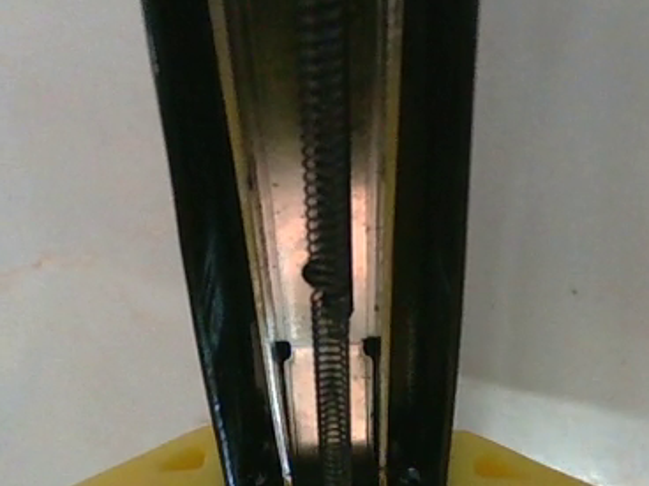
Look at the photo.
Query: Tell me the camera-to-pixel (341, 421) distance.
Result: About 7.1 centimeters from the camera.
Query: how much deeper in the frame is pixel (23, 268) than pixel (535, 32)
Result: Approximately 3.7 centimeters.
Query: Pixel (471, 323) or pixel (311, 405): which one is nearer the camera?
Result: Looks like pixel (311, 405).
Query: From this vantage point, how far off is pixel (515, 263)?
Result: Its depth is about 10.2 centimeters.
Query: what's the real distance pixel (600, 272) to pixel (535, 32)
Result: approx 3.5 centimeters
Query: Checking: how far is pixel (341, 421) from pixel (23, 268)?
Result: Somewhere around 8.4 centimeters.
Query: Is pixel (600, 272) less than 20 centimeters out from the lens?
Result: Yes.
